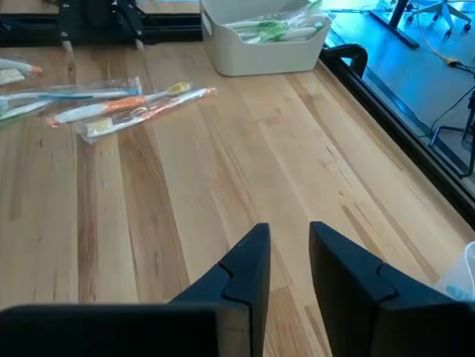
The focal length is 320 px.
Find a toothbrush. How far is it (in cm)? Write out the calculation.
Position in the image: (91, 110)
Opposite edges: (50, 121), (190, 87)
Span in the image = √((190 − 50)² + (121 − 87)²) = 144 px
Physical span ≈ 18.6 cm
Distance = focal length × physical span ÷ span in the image = 320 × 18.6 ÷ 144 = 41.3 cm
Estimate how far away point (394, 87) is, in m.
2.329
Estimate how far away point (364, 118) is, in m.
0.486
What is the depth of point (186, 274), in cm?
28.4
